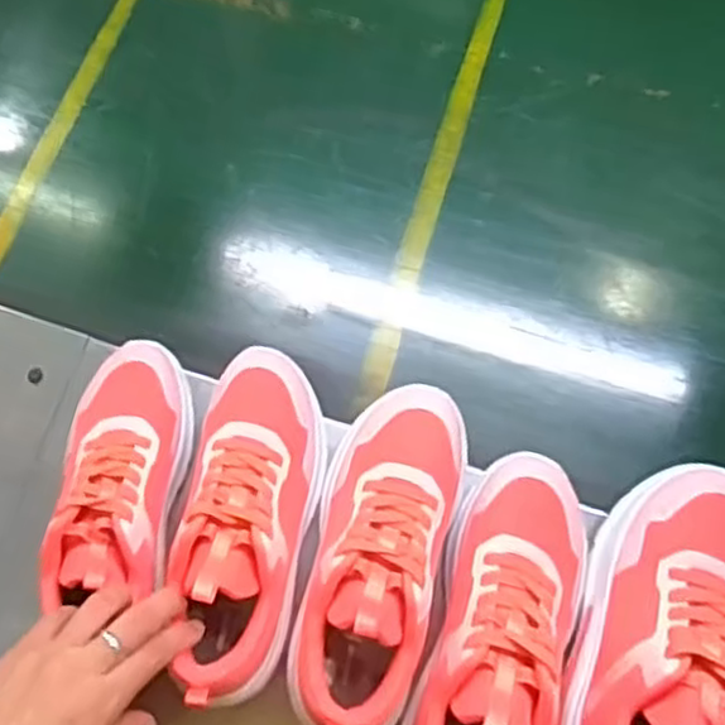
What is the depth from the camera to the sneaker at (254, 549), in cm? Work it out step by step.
Opposite edges: (281, 351), (200, 707)
Actual span across the line of sight ~ 24.9 cm
Span in the image = sqrt((281 - 200)**2 + (707 - 351)**2) = 365 px
Focal length ~ 830 px
Depth = focal length * actual span / span in the image = 830 * 24.9 / 365 = 56.6 cm
